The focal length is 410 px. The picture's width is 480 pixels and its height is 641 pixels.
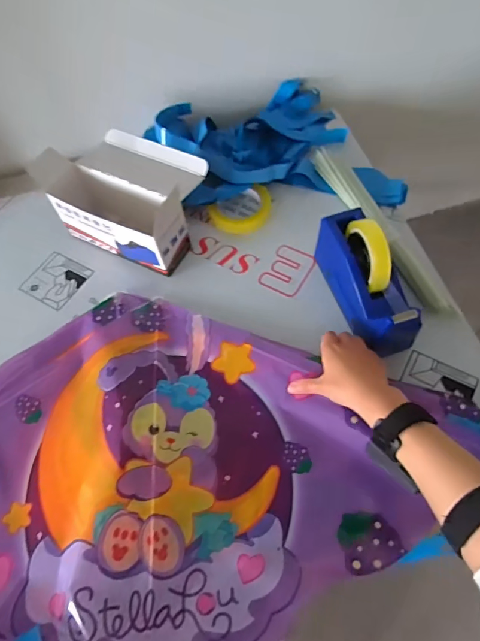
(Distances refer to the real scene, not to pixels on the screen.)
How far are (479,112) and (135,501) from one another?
6.958ft

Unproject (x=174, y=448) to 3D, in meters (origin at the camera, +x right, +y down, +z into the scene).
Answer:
(-0.086, 0.169, 0.535)

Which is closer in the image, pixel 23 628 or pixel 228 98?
pixel 23 628

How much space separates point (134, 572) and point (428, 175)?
221.5 cm

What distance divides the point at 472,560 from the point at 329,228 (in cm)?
42.3

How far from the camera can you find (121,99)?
3.621 ft

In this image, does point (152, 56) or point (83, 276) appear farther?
point (152, 56)

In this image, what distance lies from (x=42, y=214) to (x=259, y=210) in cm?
46.8

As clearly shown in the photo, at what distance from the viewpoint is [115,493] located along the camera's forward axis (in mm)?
492

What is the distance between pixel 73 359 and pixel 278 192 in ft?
1.506

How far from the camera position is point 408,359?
1.932ft

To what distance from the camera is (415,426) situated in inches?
15.61

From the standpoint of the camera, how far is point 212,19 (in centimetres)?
114.5

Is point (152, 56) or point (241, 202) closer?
point (241, 202)

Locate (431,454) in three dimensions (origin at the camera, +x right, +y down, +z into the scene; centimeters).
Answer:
(17.6, 12.3, 37.1)

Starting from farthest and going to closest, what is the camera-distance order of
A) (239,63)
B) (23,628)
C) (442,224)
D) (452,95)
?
(452,95), (442,224), (239,63), (23,628)

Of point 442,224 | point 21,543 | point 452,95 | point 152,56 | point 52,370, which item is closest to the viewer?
point 21,543

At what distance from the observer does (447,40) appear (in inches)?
66.78

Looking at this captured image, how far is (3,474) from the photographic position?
1.758 ft

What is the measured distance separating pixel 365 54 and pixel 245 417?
1.862 m

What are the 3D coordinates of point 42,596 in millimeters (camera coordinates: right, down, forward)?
(-225, 314, 461)

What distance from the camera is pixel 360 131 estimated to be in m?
2.021

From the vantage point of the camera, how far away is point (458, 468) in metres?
0.355
